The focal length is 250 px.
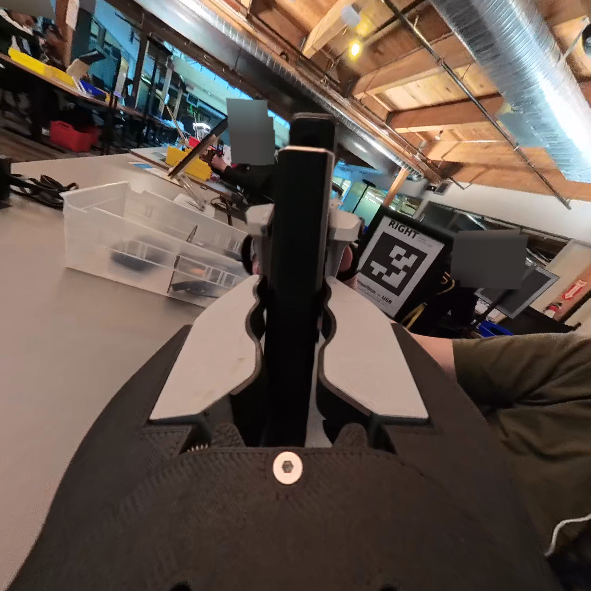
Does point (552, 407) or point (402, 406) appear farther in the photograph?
point (552, 407)

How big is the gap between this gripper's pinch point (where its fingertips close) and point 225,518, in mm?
112

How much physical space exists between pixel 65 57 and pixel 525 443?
6330 millimetres

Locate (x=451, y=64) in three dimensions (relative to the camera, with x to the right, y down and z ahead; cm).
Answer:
(195.1, -288.8, 310.3)

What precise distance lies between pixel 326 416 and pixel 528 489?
0.39 meters

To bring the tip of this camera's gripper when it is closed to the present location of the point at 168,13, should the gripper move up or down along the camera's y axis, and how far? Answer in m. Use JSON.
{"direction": "up", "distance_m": 4.952}

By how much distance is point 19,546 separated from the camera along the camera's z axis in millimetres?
139

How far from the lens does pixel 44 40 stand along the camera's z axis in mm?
3304

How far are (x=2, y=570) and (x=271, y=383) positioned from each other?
17.6 centimetres

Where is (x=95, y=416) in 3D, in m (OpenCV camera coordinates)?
(-0.170, 0.102, 0.210)

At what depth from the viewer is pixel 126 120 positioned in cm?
472.1

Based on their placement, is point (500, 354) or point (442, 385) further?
point (500, 354)

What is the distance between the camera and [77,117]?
348.6 centimetres

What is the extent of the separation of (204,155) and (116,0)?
518.0cm

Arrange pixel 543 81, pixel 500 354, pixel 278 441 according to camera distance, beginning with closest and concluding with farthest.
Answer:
pixel 278 441
pixel 500 354
pixel 543 81

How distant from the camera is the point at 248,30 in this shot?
4.34m

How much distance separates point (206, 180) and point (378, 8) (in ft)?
12.73

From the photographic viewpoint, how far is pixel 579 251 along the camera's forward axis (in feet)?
13.01

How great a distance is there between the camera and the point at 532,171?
4.57m

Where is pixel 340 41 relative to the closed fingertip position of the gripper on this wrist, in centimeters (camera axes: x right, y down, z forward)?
(80.5, -449.6, 425.2)

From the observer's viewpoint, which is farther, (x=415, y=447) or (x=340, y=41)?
(x=340, y=41)

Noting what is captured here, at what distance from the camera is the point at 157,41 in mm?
4746

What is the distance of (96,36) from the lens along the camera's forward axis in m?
4.46

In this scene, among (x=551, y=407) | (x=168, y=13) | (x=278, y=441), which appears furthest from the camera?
(x=168, y=13)

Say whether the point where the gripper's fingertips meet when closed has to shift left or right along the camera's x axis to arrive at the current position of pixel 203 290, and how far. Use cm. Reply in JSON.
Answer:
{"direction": "left", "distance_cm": 15.0}

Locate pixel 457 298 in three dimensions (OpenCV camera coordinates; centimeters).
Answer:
(113.2, 1.8, 173.2)
